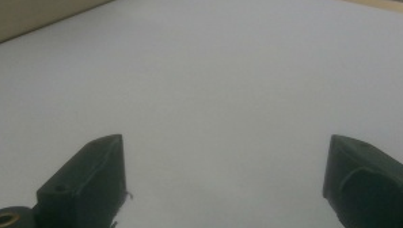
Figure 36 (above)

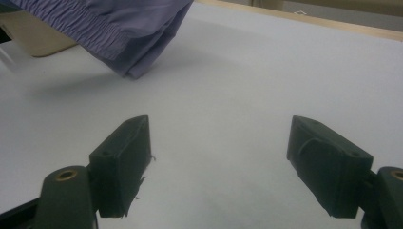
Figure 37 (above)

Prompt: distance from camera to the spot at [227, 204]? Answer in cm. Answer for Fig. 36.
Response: Approximately 17.9 centimetres

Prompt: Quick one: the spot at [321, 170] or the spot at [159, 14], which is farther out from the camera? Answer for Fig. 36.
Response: The spot at [159, 14]

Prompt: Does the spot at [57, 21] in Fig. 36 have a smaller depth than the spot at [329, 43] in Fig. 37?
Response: No

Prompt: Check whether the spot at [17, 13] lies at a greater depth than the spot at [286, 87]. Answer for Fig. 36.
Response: Yes

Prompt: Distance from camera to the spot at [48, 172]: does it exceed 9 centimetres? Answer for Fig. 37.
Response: Yes

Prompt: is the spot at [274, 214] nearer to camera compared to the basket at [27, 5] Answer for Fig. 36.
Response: Yes

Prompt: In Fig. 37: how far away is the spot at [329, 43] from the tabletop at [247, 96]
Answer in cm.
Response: Approximately 19.2 centimetres

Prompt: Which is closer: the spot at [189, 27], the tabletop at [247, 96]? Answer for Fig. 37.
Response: The tabletop at [247, 96]

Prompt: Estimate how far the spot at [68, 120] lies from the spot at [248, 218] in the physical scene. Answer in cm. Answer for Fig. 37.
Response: Approximately 21.9 centimetres

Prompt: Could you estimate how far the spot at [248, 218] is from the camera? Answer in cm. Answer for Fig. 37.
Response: Approximately 15.0 centimetres

